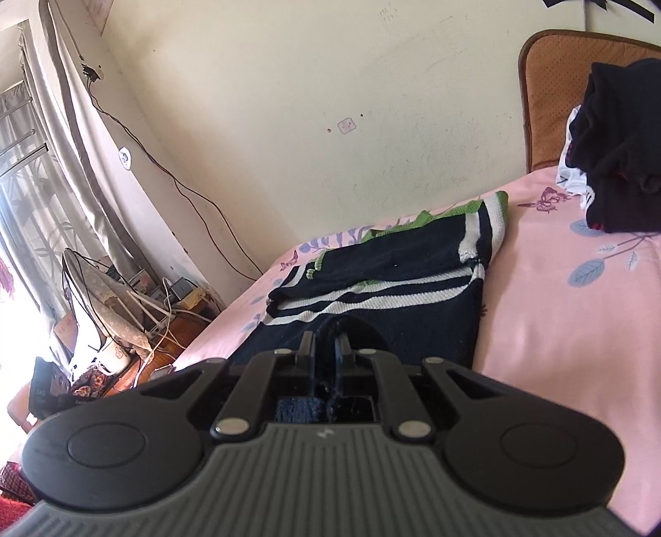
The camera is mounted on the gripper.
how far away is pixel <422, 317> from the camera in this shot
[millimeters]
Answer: 270 mm
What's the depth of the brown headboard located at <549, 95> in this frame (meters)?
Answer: 0.298 m
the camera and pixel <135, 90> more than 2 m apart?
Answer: nope
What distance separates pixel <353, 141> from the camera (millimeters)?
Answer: 545 mm
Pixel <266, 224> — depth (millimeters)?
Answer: 798 mm
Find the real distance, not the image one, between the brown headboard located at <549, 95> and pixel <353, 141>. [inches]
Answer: 14.2 in
